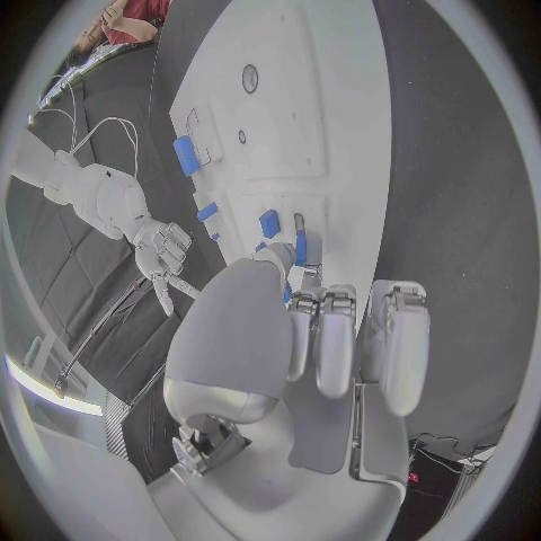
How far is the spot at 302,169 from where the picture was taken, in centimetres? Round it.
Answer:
About 12 cm.
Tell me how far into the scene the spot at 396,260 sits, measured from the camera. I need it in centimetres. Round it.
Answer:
About 10 cm.
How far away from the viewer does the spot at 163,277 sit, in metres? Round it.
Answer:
About 0.26 m.
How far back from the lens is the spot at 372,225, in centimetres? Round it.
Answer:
About 10 cm.
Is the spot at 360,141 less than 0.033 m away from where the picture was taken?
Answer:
No.
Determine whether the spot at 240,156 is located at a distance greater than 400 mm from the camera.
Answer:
No.
